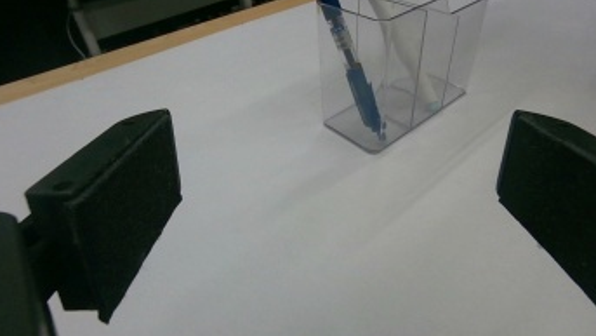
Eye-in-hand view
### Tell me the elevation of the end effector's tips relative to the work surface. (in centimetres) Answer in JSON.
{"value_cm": 11.4}

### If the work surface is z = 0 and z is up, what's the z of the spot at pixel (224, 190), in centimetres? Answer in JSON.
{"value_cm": 0.0}

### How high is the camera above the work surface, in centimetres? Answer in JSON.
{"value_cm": 18.7}

